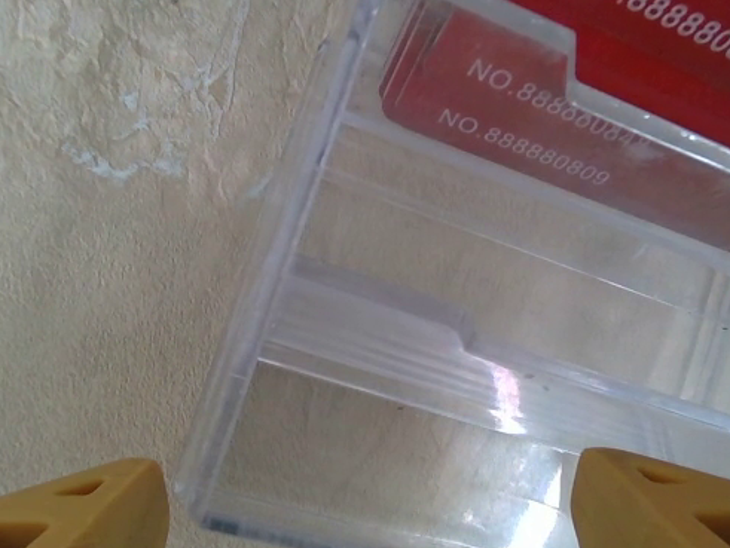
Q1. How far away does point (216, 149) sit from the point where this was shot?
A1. ~0.11 meters

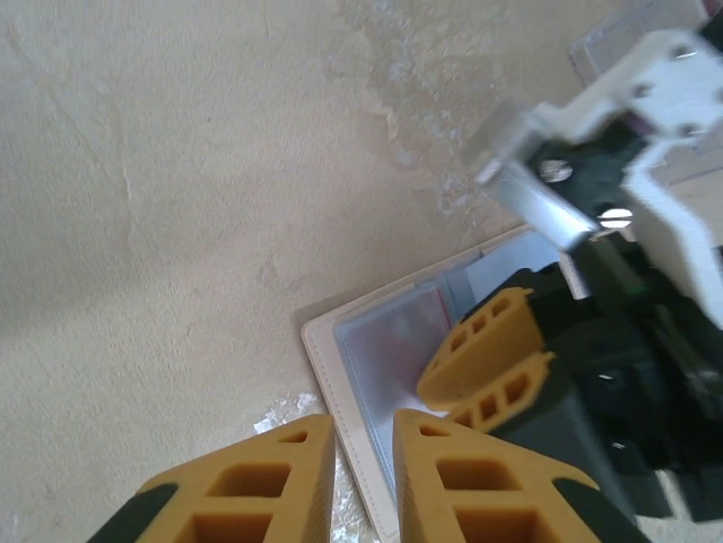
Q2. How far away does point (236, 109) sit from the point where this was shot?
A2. ~0.17 meters

